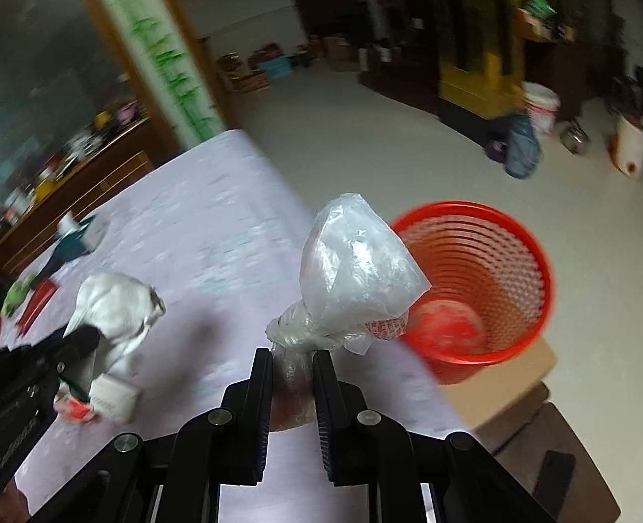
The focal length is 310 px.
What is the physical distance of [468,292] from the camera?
0.414 metres

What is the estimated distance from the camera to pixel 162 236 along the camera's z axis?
20.65 inches

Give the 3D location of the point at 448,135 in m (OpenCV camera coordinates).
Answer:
(0.900, -0.875, 1.877)

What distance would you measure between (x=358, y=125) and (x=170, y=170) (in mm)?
1831

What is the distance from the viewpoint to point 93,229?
0.575 m

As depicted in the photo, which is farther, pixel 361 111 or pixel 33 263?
pixel 361 111

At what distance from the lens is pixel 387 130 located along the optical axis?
2.068 metres

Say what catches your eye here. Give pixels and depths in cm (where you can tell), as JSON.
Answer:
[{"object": "red basket", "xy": [484, 234], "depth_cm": 35.8}, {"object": "clear bag", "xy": [357, 269]}]

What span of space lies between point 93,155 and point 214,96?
54.4 centimetres

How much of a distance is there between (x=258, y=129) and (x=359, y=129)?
0.982m

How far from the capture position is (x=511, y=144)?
137.9cm

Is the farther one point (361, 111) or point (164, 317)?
point (361, 111)

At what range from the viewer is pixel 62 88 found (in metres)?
2.249

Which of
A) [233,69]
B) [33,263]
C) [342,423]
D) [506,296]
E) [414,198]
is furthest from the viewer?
[233,69]

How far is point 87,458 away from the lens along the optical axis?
0.256 m

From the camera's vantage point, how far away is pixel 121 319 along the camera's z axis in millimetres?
167

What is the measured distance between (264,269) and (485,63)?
1821 millimetres

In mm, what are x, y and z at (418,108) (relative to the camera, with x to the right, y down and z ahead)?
(821, -1247, 2200)
